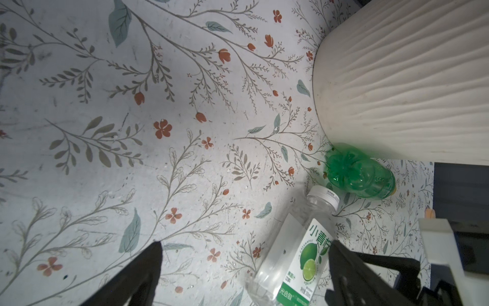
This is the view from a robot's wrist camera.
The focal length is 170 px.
whats the distance gripper tips -> the green bottle at [362, 175]
Tell me briefly. About 22.5 cm from the green bottle at [362, 175].
